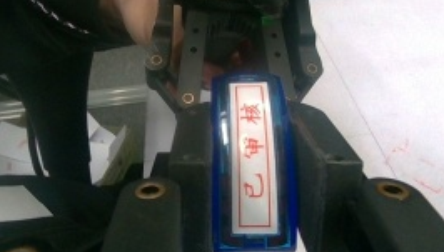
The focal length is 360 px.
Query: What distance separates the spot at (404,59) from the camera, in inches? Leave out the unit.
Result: 15.2
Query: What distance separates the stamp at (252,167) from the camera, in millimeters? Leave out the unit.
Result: 83
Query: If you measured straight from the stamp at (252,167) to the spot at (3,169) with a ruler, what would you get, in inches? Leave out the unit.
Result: 46.9
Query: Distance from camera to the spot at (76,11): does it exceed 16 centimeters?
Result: Yep
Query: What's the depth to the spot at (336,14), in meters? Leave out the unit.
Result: 0.451
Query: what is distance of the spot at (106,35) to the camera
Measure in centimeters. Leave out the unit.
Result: 27.1
